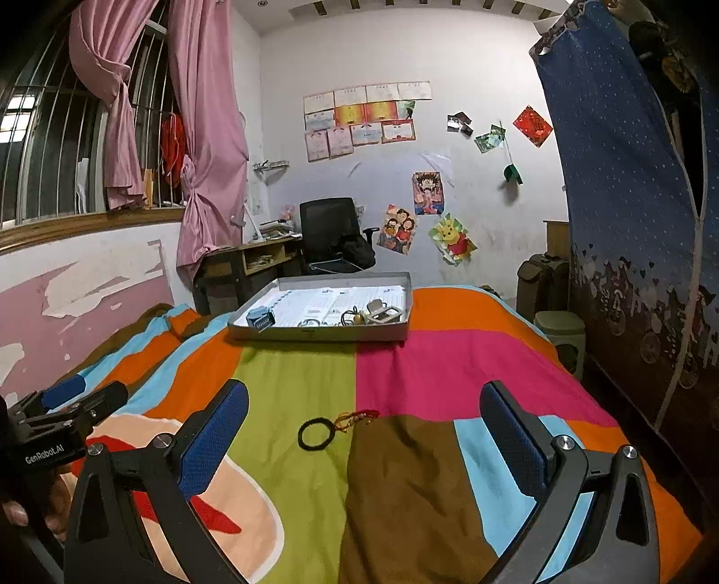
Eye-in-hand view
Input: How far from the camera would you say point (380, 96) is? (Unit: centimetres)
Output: Approximately 194.9 centimetres.
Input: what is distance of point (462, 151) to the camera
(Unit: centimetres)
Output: I'd say 199.2 centimetres.
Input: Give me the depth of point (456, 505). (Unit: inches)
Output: Depth: 8.2 inches.
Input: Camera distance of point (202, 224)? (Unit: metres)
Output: I'd say 1.367 metres.
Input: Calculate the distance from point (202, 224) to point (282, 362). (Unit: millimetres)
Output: Close to 1327 millimetres.
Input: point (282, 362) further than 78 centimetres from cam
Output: no
